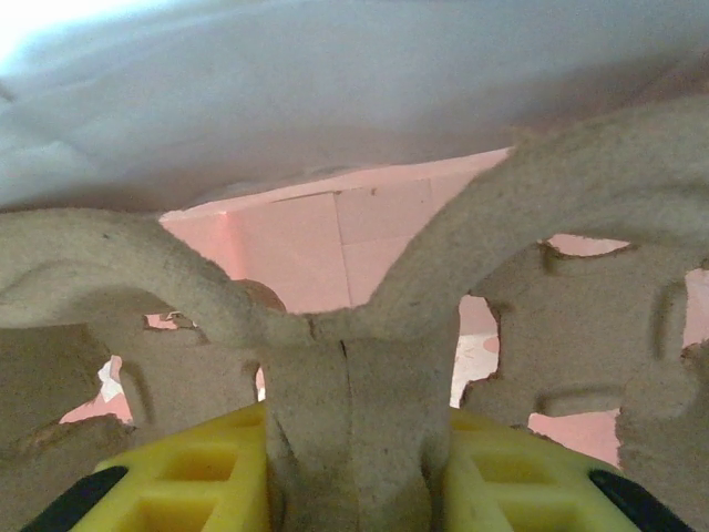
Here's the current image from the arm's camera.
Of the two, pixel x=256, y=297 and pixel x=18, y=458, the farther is pixel x=18, y=458.
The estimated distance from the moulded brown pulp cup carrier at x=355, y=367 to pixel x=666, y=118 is 2.1 inches.
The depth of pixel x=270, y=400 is 2.6 inches.
